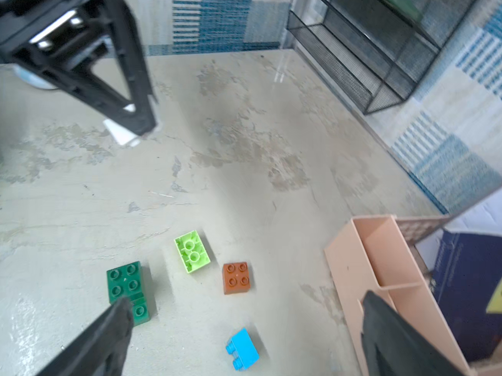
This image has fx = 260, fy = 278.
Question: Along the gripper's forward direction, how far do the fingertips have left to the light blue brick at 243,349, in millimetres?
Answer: 106mm

